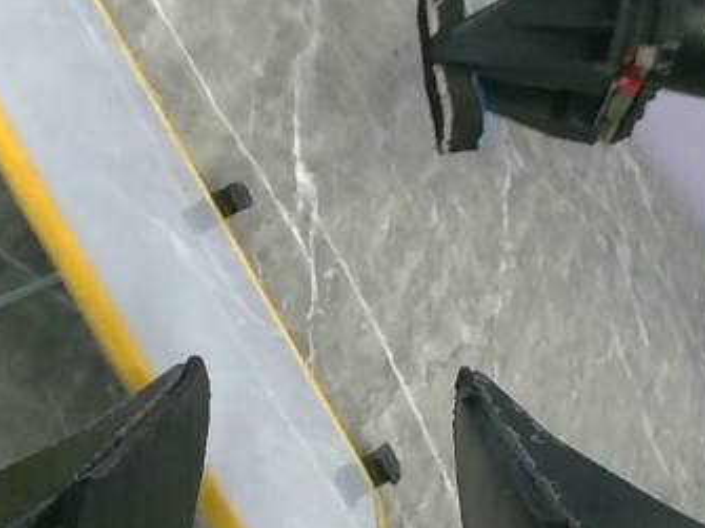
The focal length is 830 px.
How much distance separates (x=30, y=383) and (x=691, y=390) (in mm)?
539

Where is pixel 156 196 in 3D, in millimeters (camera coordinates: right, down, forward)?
(-64, -22, 273)

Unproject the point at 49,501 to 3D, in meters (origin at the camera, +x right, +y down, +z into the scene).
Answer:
(-0.031, 0.025, 0.085)

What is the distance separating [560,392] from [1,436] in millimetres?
365

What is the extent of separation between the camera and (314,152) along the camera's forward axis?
47.0 cm

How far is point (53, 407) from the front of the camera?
1.063ft

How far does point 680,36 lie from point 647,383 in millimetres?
360

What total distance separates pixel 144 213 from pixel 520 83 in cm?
18.8

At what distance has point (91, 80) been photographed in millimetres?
270

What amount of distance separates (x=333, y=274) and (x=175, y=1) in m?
0.167

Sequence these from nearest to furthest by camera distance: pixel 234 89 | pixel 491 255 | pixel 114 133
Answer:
1. pixel 114 133
2. pixel 234 89
3. pixel 491 255

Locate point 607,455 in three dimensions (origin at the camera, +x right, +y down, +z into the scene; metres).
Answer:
(0.176, 0.132, 0.562)

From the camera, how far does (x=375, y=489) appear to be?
396 mm

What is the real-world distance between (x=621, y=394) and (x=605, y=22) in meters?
0.331

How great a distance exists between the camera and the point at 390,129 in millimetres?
522

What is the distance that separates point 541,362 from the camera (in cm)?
54.7

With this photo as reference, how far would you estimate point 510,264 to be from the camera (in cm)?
56.0

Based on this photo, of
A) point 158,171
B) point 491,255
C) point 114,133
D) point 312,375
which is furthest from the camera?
point 491,255

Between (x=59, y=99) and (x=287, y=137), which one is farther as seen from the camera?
(x=287, y=137)

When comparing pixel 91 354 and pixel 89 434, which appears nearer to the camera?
pixel 89 434

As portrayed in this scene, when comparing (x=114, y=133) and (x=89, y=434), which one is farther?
(x=114, y=133)

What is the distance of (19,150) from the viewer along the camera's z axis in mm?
173

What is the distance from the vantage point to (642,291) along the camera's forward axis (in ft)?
2.207
